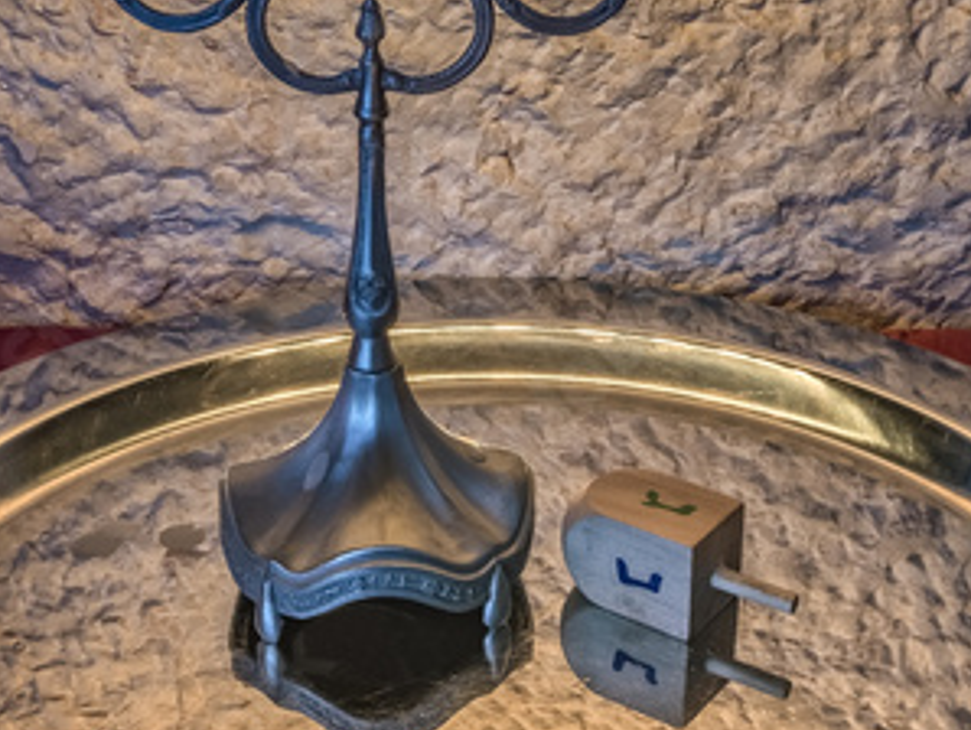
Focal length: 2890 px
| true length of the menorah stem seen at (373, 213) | 6.2 centimeters. |
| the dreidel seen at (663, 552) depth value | 48.0 centimeters. |
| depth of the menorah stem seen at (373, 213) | 48.8 centimeters. |
